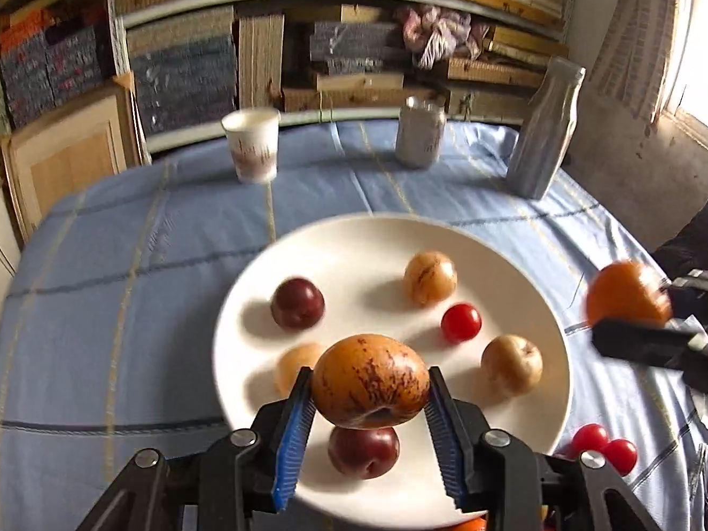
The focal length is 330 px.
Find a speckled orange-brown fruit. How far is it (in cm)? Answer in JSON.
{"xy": [368, 381], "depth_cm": 9.6}
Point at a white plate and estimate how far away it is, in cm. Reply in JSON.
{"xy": [357, 258], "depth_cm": 29.2}
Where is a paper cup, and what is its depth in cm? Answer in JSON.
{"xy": [253, 127], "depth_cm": 32.4}
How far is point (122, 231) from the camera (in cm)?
31.6
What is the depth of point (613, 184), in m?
1.176
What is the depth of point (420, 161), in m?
0.430
